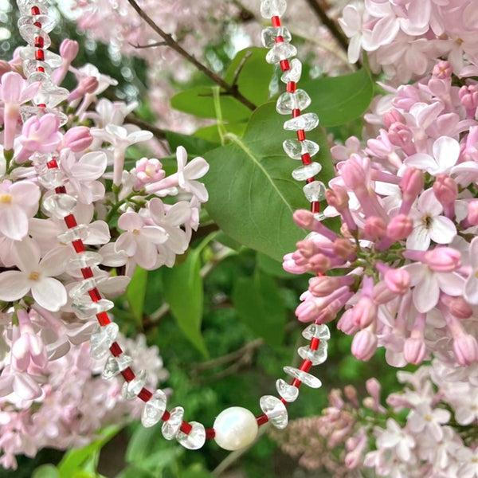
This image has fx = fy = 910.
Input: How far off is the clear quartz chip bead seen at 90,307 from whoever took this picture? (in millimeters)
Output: 209 mm.
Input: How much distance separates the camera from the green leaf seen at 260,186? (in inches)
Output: 9.8 in.
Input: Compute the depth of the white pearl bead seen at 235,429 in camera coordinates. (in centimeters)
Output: 21.7 cm.
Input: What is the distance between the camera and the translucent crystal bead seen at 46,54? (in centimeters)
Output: 23.7 cm.
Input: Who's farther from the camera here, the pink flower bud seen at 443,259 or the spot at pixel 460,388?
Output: The spot at pixel 460,388.
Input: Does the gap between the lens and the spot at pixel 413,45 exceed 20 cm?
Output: Yes.
